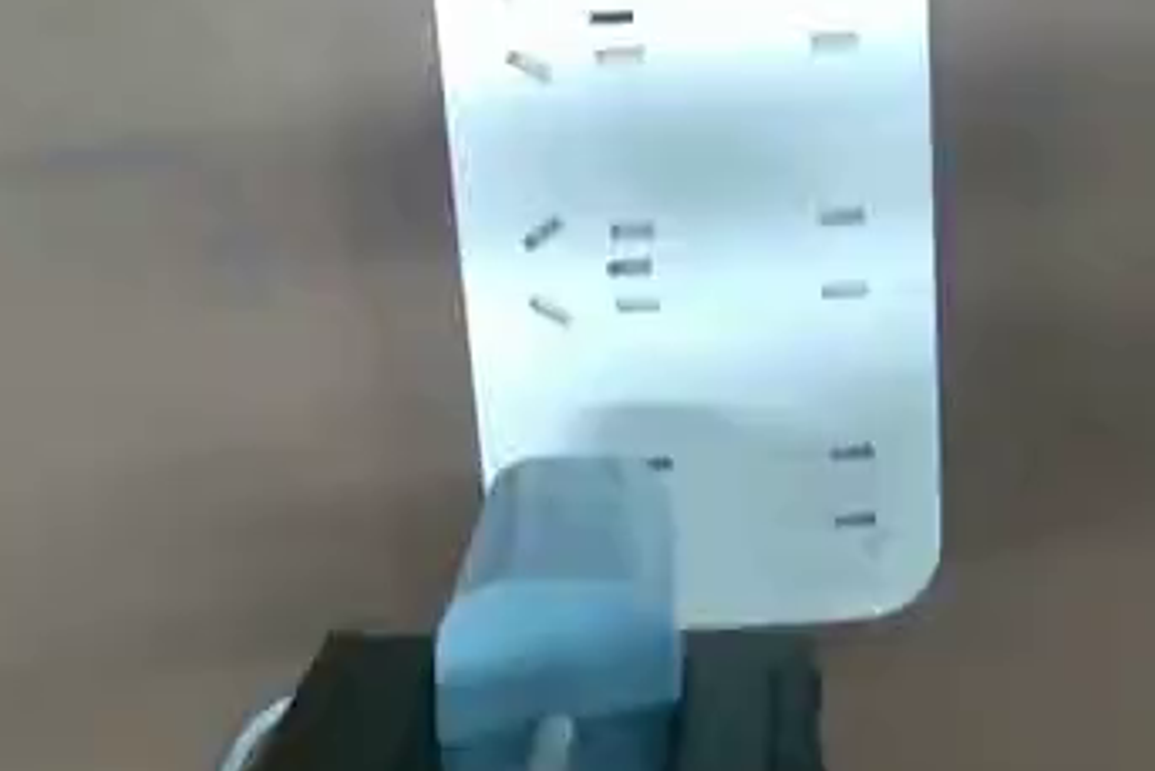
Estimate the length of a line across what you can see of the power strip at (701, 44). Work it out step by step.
Actual size ≈ 8.3 cm
Edges: (440, 53), (925, 37)
Size in the image = √((925 - 440)² + (53 - 37)²) = 485 px
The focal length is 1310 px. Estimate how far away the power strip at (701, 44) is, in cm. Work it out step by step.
Depth = focal length · actual size / size in the image = 1310 · 8.3 / 485 = 22.4 cm
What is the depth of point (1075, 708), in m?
0.26
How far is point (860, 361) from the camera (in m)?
0.23
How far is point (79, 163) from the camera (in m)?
0.24
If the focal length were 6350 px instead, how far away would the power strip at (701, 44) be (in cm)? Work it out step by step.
Depth = focal length · actual size / size in the image = 6350 · 8.3 / 485 = 108.7 cm
